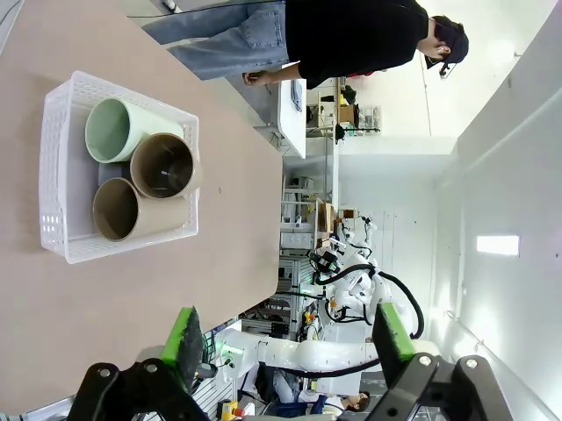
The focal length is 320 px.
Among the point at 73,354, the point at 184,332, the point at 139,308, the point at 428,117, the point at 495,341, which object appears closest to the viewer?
the point at 184,332

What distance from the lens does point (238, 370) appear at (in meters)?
1.11

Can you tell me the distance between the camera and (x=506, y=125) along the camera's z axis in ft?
7.05

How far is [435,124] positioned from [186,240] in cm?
449.0

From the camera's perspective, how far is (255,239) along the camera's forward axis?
3.360ft

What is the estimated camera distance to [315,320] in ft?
8.99

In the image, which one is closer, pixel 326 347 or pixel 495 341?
pixel 326 347

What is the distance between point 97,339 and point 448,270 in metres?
4.25

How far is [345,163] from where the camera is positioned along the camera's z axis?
451.0cm

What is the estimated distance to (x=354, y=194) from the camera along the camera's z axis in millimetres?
4867

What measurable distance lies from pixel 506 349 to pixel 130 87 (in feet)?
9.11

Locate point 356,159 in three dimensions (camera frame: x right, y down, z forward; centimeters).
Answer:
(106.2, -79.2, 436.3)

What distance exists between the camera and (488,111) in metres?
2.52

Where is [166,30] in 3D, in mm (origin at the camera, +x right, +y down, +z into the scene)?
(-482, -782, 1127)

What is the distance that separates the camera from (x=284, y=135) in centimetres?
141.6

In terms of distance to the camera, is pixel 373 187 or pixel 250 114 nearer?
pixel 250 114

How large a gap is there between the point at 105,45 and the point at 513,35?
16.081ft

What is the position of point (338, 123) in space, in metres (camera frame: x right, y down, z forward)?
(0.737, -1.176, 3.906)

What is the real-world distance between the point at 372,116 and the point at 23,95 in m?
4.72

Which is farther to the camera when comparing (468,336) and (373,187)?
(373,187)

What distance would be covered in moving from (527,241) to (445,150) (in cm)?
229.2

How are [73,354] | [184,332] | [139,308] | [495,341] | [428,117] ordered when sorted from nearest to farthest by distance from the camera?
[184,332] → [73,354] → [139,308] → [495,341] → [428,117]

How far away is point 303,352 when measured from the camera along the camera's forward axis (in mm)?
1013
